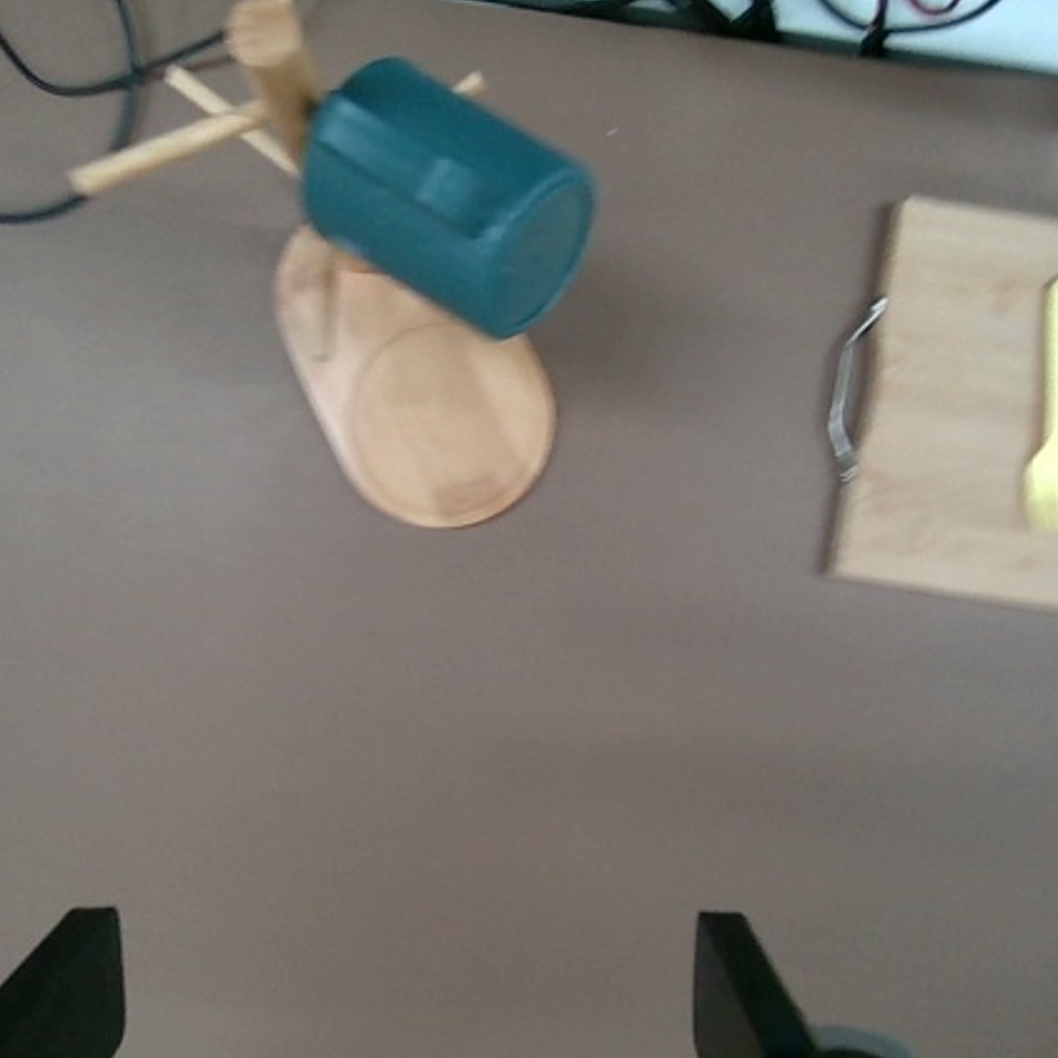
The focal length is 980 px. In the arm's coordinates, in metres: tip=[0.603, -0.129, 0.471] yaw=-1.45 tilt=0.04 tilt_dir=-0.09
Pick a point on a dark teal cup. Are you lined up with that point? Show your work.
Dark teal cup: at (434, 196)
Going straight down, the gripper lands at: (449, 662)
Offset right in the picture ≈ 0.003 m
Offset up in the picture ≈ 0.203 m
Picture right, in the arm's axes = (cos(yaw), sin(yaw)) = (cos(-1.45), sin(-1.45)) = (0.121, -0.993)
Picture up, in the arm's axes = (-sin(yaw), cos(yaw)) = (0.993, 0.121)
Move = offset right · picture right + offset up · picture up = 0.003 · (0.121, -0.993) + 0.203 · (0.993, 0.121) = (0.202, 0.022) m
New position = tip + move = (0.603, -0.129) + (0.202, 0.022) = (0.805, -0.107) m
Length of the move = √(0.202² + 0.022²) = 0.203 m
Lined up (within 0.02 m)? 0.203 ≥ 0.02, so no
